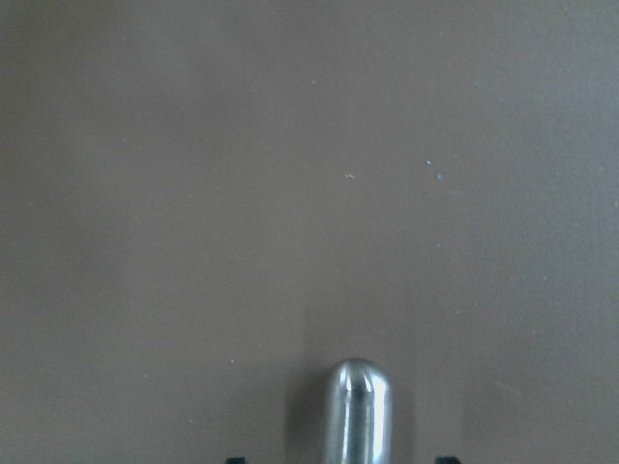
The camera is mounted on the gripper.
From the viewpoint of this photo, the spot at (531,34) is 18.5 cm away.
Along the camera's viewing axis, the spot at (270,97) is 18.3 cm out.
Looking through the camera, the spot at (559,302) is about 17.4 cm away.
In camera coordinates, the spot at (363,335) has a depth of 17.3 cm.
